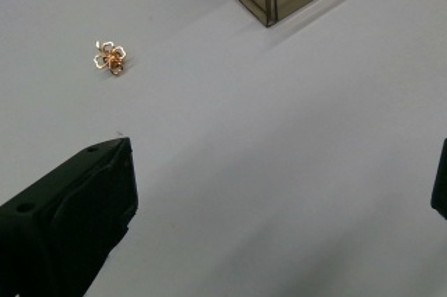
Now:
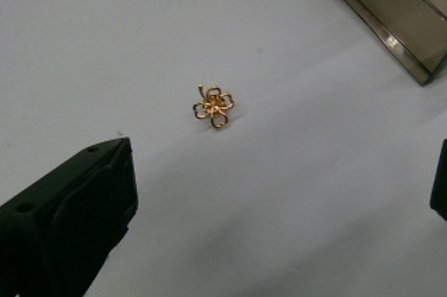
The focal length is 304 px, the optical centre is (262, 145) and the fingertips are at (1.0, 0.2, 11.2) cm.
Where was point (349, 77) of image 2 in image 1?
[215, 27]
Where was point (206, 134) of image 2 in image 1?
[108, 80]
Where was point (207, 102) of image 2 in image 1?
[105, 54]
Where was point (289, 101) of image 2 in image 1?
[171, 49]
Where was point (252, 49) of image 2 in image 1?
[143, 16]
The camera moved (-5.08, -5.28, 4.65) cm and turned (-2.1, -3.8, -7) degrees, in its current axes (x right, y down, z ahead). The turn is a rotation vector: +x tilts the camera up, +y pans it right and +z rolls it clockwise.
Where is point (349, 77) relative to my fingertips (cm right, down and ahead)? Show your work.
Match in image 1: (215, 27)
Lens distortion: small
Corrected for the turn = (215, 27) rotated by (2.1, 3.8, 7) degrees = (250, 11)
Disparity in x = 250 - 349 = -99 px
Pixels from centre = 250 - 262 = -12 px
Depth = (focal length · move right - pixels from centre · move ahead) / disparity = (304 · (-5.08) - (-12) · 4.65) / (-99) = (-1544.32 - (-55.8)) / (-99) = -1488.52 / (-99) = 15.0 cm
Right of the camera = (x - centre x) · depth / focal length = (349 - 262) · 15.0 / 304 = 4.3 cm
Down from the camera = (y - centre y) · depth / focal length = (77 - 145) · 15.0 / 304 = -3.4 cm
Offset = (right, down, depth) - fingertips = (4.3, -3.4, 15.0) - (1.0, 0.2, 11.2) = (3.3, -3.6, 3.8) cm
Between the fingers? no
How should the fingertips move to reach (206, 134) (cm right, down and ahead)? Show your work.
Match in image 1: (108, 80)
Lens distortion: small
Corrected for the turn = (108, 80) rotated by (2.1, 3.8, 7) degrees = (141, 54)
Disparity in y = 54 - 134 = -80 px
Pixels from centre = 54 - 145 = -91 px
Depth = (focal length · move down - pixels from centre · move ahead) / disparity = (304 · (-5.28) - (-91) · 4.65) / (-80) = (-1605.12 - (-423.15)) / (-80) = -1181.97 / (-80) = 14.8 cm
Right of the camera = (x - centre x) · depth / focal length = (206 - 262) · 14.8 / 304 = -2.7 cm
Down from the camera = (y - centre y) · depth / focal length = (134 - 145) · 14.8 / 304 = -0.5 cm
Offset = (right, down, depth) - fingertips = (-2.7, -0.5, 14.8) - (1.0, 0.2, 11.2) = (-3.7, -0.7, 3.6) cm
Between the fingers? no
